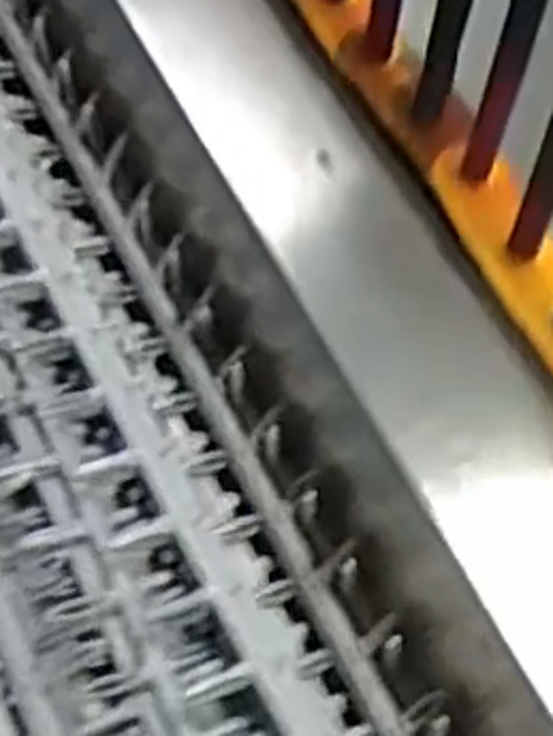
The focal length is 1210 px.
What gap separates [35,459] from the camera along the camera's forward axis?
0.71 meters

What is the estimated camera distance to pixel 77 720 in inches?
25.03

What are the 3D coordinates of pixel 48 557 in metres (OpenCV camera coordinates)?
(-0.126, 0.105, 0.664)

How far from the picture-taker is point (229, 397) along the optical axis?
738 millimetres

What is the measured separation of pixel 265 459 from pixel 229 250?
16.5 cm

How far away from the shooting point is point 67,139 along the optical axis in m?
0.86

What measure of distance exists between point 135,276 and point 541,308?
0.30 metres

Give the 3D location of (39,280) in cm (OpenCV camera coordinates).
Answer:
(-14.4, -5.3, 73.7)

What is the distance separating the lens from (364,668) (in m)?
0.64

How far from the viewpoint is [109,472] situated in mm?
675

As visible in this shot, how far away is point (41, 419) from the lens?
0.71 meters

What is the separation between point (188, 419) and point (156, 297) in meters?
0.08

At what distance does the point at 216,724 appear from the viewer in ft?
2.06

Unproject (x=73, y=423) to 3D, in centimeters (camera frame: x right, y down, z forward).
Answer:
(-12.2, 3.4, 72.5)

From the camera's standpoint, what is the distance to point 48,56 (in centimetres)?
87.4

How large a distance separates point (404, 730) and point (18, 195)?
410mm

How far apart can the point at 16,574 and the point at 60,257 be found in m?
0.21
